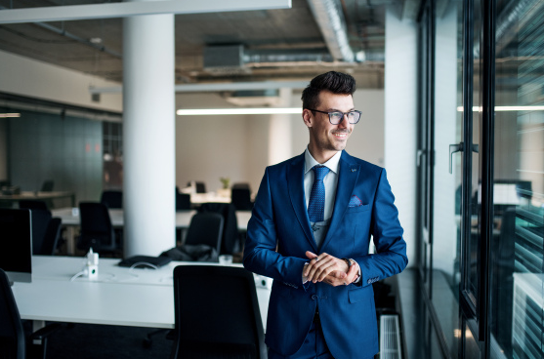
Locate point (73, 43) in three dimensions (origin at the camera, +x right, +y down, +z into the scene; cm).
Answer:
(-321, -220, 865)

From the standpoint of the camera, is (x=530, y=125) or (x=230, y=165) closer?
(x=530, y=125)

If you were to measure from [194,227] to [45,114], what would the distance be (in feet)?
21.0

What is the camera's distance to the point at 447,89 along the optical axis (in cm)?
458

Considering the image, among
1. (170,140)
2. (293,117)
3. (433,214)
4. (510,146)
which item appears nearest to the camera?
(510,146)

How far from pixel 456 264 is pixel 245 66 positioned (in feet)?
19.5

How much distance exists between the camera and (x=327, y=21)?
612cm

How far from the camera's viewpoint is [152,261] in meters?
4.08

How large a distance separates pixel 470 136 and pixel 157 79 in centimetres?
401

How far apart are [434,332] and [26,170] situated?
805 centimetres

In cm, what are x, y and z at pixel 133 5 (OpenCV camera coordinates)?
(-97, -121, 372)

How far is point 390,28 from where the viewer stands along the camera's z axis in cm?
628

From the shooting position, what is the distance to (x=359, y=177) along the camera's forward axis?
70.8 inches

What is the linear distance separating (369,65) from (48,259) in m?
7.27

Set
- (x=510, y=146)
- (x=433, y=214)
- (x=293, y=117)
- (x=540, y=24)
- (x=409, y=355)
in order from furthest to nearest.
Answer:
1. (x=293, y=117)
2. (x=433, y=214)
3. (x=409, y=355)
4. (x=510, y=146)
5. (x=540, y=24)

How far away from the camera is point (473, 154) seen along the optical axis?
99.9 inches

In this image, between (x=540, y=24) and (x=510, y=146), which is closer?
(x=540, y=24)

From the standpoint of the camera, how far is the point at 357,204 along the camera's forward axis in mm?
1774

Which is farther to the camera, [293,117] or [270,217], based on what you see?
[293,117]

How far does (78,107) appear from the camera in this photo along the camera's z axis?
11.1 metres

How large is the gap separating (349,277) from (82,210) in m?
5.77

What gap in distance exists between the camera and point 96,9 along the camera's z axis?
3722mm

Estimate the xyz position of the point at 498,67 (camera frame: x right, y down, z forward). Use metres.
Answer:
(0.92, -0.45, 2.16)
